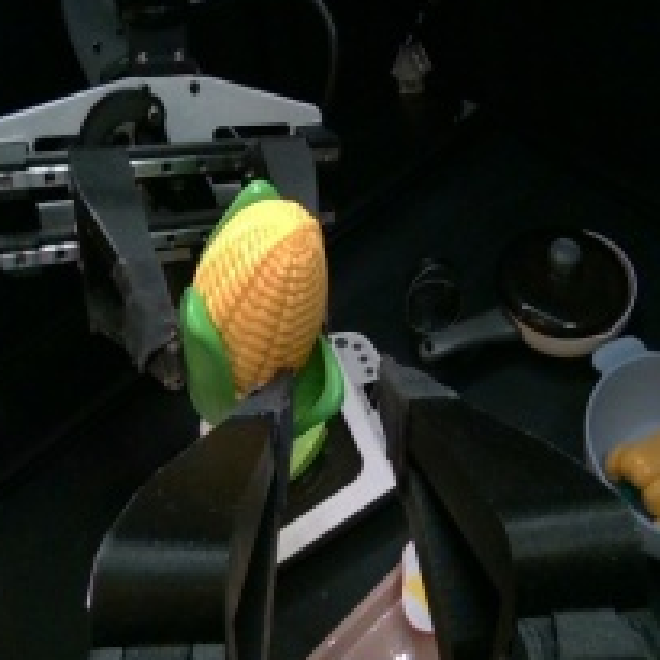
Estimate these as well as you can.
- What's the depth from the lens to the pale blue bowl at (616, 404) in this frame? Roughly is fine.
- Around 418 millimetres.
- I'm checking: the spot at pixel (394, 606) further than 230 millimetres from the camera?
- Yep
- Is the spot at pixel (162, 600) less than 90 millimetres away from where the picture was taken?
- Yep
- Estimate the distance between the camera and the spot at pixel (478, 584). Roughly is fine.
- The depth is 109 millimetres.
